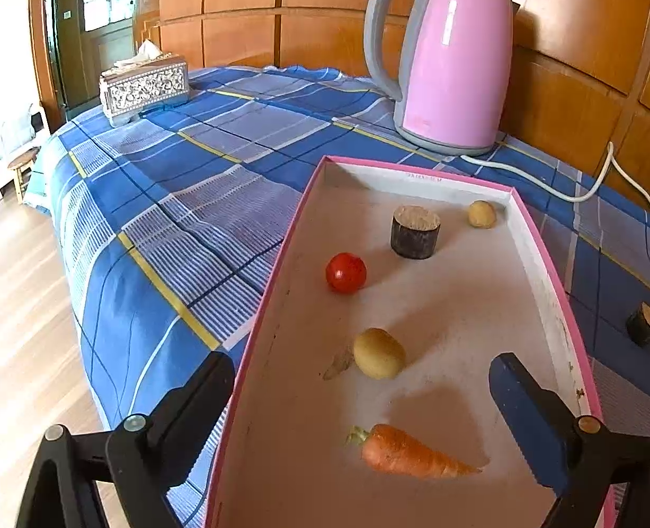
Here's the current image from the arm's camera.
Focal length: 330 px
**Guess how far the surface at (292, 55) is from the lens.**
It's about 66.0cm away.

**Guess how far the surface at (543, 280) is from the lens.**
It's about 19.5cm away.

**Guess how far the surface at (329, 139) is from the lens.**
It's about 38.1cm away.

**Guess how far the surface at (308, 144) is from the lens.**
It's about 37.2cm away.

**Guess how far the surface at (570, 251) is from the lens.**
It's about 24.8cm away.

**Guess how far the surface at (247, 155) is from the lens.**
It's about 35.3cm away.

